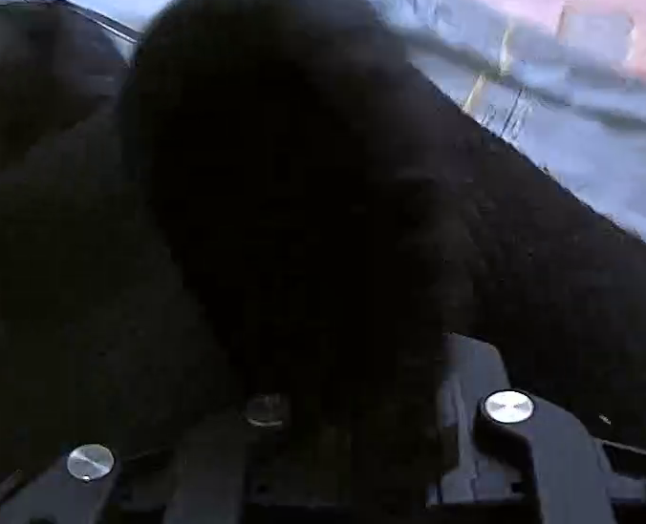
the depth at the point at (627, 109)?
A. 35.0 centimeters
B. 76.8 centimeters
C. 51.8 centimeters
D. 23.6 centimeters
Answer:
A. 35.0 centimeters
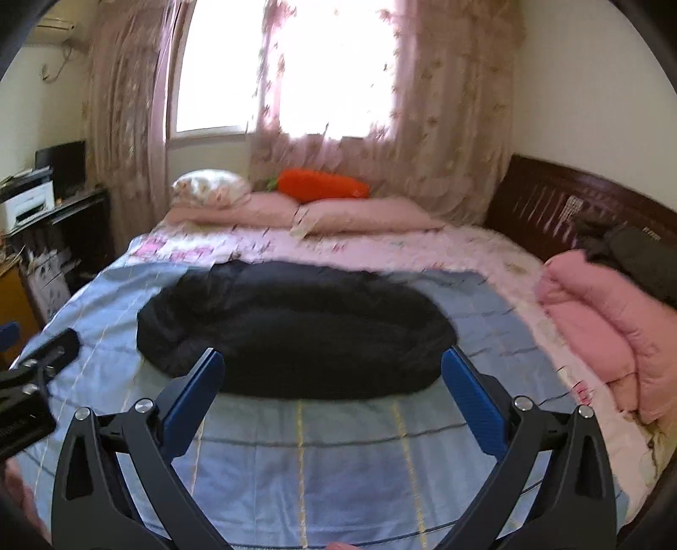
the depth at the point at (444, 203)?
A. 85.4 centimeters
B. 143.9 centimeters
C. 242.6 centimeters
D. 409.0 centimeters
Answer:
B. 143.9 centimeters
